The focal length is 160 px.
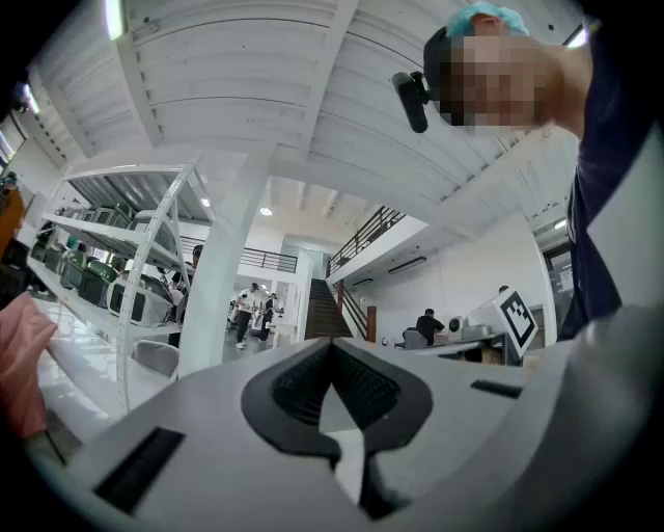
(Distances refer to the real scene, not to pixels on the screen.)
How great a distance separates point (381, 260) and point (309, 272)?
174.5 cm

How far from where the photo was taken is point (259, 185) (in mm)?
1215

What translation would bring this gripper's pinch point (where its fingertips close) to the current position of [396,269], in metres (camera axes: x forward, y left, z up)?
(3.728, -1.660, -0.068)

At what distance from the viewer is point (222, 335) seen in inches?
36.24

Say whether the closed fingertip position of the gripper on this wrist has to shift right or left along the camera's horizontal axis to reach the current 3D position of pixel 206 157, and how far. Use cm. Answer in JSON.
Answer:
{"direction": "left", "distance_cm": 129.6}

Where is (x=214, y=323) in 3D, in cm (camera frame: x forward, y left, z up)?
(78.7, 71.1, -35.7)

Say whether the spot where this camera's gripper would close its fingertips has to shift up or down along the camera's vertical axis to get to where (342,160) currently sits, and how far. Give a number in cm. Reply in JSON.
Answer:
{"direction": "up", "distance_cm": 120.8}

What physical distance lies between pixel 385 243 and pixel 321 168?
228.1cm

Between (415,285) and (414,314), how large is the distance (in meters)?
0.722

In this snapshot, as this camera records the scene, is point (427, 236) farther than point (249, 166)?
Yes

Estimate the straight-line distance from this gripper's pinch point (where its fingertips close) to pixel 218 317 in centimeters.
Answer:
107.2

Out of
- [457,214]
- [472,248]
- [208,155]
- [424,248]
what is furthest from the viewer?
[424,248]

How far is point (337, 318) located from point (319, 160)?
151.35 inches

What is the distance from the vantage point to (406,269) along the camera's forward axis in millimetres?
3964

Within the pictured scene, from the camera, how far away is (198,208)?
0.890 m

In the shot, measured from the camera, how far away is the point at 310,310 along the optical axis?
3010 millimetres

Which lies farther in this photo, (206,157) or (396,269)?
(396,269)

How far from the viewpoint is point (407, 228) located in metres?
2.663

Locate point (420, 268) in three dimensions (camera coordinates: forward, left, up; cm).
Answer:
(358.2, -220.7, -9.2)

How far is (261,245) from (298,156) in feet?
18.419

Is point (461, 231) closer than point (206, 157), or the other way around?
point (206, 157)

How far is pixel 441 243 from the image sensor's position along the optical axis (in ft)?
9.754

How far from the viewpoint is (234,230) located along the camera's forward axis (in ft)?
3.231

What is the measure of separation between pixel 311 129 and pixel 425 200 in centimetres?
175.2

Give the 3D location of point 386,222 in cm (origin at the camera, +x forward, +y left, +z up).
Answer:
(357.1, -131.2, 100.8)

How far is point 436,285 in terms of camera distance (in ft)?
10.176

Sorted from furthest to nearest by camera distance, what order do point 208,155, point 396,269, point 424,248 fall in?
point 396,269, point 424,248, point 208,155
